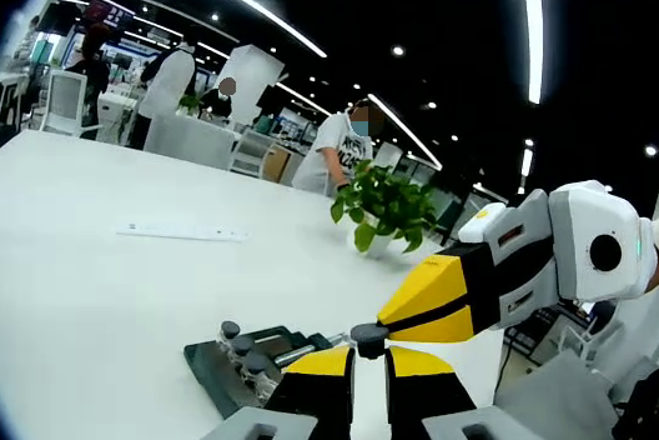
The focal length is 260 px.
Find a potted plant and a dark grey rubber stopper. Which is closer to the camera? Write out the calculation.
Potted plant: pixel (388, 206), depth ≈ 77.7 cm
Dark grey rubber stopper: pixel (368, 336), depth ≈ 11.2 cm
Depths: 11.2 < 77.7
Closer to the camera: dark grey rubber stopper
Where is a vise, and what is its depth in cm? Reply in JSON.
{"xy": [226, 374], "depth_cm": 17.5}
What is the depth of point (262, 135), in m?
2.98
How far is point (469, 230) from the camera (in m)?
0.14
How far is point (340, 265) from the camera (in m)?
0.66
